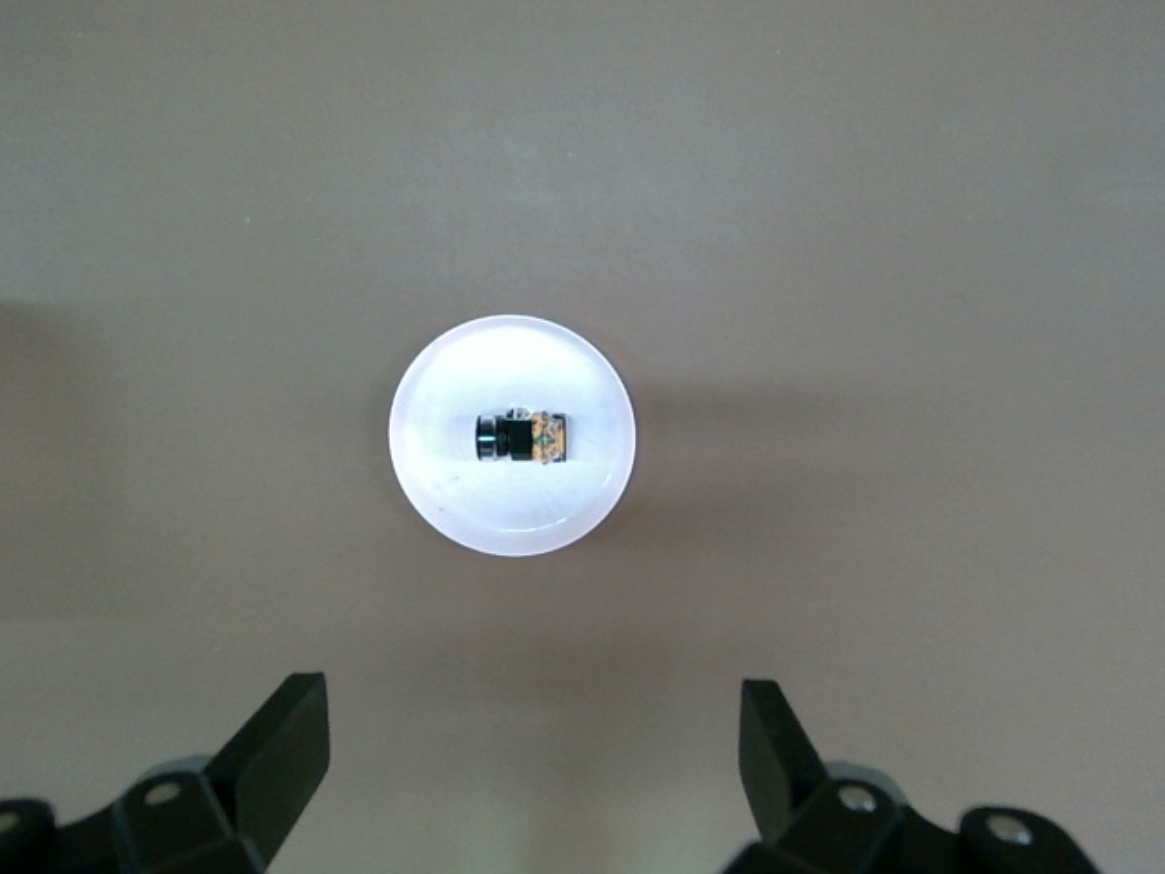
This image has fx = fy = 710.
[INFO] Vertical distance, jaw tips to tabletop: 39 cm
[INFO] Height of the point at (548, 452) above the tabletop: 3 cm
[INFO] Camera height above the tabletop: 53 cm
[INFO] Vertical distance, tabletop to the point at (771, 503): 0 cm
